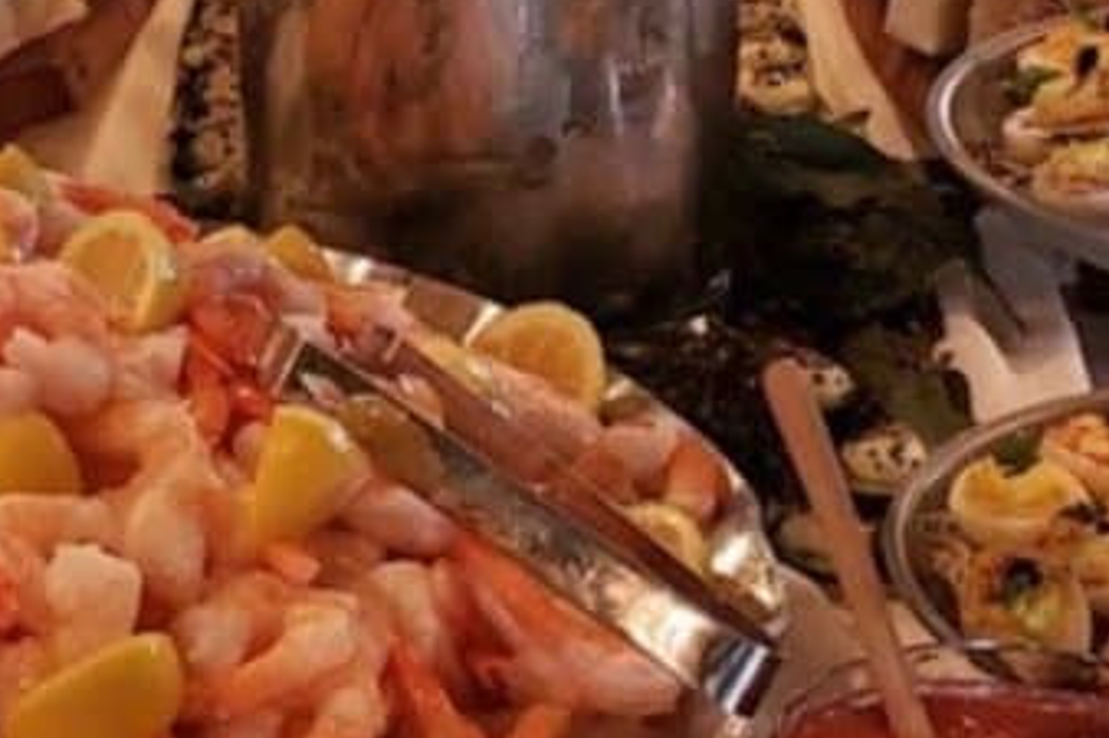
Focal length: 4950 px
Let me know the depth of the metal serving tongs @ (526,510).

1.381 m

